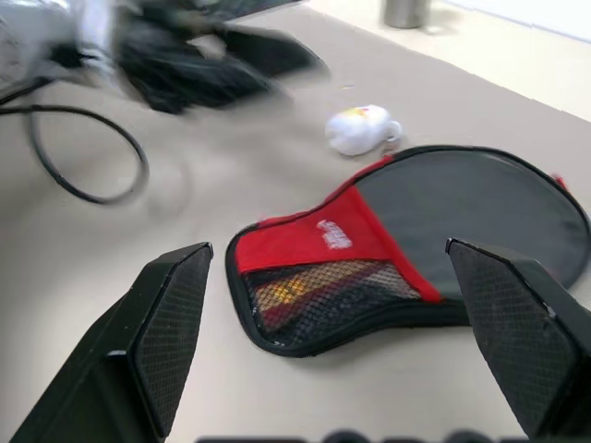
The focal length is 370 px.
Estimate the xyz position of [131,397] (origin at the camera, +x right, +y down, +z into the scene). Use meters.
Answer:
(-0.028, 0.031, 0.063)

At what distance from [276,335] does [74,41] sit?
0.233 metres

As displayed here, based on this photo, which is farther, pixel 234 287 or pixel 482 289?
pixel 234 287

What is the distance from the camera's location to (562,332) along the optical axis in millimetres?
61

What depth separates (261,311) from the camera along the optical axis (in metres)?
0.234

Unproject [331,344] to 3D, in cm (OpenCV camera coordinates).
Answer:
(2.4, 7.4, 22.0)

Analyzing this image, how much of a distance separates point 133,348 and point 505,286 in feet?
0.243

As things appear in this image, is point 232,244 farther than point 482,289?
Yes

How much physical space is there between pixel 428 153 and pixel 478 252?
262 millimetres

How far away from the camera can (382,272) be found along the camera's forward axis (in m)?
0.243

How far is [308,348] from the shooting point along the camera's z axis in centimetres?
21.7

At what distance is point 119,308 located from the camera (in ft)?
0.219

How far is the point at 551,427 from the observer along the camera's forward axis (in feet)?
0.213

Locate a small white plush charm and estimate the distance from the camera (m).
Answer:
[361, 129], 0.345 m

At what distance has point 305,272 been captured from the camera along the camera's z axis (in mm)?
251

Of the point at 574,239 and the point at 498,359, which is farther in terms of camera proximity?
the point at 574,239

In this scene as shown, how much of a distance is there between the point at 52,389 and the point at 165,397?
0.070ft

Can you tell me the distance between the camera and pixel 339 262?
0.253 m
